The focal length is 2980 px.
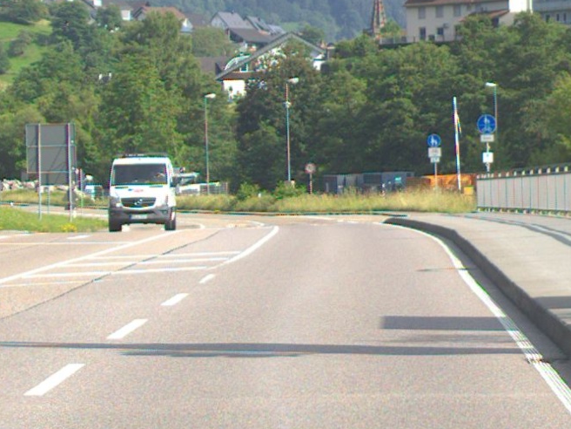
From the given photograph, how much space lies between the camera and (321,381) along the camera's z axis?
20.0m

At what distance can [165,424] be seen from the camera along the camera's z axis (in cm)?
1698

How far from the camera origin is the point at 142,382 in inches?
786

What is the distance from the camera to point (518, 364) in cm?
2150

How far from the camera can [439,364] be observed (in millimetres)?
21617

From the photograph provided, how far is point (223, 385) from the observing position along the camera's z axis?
1965cm

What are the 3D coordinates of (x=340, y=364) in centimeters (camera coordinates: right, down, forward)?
(40, 108, 2167)

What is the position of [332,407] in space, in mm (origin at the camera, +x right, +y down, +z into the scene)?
(281, 1149, 17921)

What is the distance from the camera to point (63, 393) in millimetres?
19105

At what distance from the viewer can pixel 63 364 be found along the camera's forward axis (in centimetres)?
2188

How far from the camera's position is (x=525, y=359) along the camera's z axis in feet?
71.3
